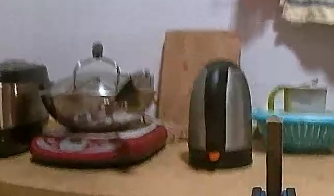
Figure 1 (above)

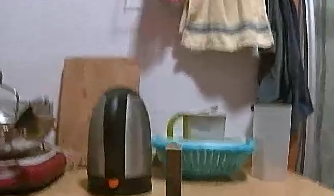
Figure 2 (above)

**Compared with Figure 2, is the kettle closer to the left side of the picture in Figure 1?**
no

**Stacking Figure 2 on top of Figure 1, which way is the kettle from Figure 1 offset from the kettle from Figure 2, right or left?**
right

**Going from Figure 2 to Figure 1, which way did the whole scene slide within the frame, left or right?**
right

